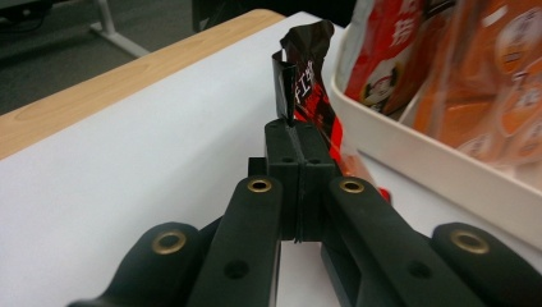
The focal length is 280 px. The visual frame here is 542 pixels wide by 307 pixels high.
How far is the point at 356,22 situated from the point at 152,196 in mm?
185

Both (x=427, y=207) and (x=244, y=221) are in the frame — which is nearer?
(x=244, y=221)

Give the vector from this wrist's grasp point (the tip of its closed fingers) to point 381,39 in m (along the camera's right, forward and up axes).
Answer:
(0.068, 0.074, 0.071)

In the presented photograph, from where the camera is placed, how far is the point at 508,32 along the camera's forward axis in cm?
16.5

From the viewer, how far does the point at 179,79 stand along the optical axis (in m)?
0.287

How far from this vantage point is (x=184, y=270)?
53mm

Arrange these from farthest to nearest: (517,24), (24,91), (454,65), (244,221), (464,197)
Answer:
(24,91) → (464,197) → (454,65) → (517,24) → (244,221)

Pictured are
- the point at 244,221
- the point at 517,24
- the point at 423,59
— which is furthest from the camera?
the point at 423,59

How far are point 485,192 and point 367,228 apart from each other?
0.184m

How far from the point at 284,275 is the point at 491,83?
18.5cm

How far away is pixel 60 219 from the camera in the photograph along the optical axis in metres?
0.176

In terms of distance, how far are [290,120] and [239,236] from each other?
7.5 centimetres

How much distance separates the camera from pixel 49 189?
0.188 metres

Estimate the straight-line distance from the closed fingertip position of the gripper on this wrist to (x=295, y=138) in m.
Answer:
0.005

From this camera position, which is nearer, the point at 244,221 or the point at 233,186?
the point at 244,221

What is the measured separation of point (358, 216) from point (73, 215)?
0.618ft

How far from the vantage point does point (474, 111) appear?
0.195m

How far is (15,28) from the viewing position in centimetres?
145.5

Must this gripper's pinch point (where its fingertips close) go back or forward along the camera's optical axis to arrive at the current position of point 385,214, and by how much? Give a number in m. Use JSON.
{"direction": "back", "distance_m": 0.041}

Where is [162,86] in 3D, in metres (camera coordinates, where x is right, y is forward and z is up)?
(-0.108, 0.276, 0.067)

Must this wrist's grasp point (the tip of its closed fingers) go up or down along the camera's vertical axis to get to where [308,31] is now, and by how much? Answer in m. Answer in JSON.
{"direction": "up", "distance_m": 0.057}

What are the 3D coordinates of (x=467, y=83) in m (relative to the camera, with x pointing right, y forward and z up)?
(0.133, 0.187, 0.048)

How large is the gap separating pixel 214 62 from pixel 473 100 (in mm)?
251

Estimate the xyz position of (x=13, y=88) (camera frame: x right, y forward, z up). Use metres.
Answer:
(-1.093, 1.169, 0.275)

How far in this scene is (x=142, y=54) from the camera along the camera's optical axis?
4.559 feet

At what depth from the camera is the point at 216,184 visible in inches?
8.24

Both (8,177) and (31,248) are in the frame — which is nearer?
(31,248)
